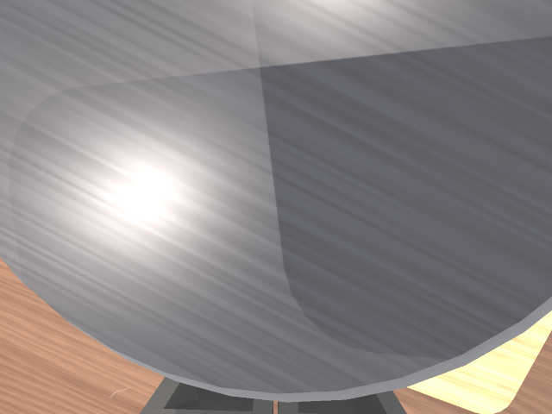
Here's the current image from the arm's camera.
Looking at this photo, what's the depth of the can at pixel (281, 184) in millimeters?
19 mm

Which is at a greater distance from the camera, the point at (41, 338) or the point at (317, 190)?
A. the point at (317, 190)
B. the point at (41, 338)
B.

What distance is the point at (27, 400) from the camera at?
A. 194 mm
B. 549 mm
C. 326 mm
A.

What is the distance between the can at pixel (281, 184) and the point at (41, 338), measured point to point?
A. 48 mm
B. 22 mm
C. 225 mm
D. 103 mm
C.

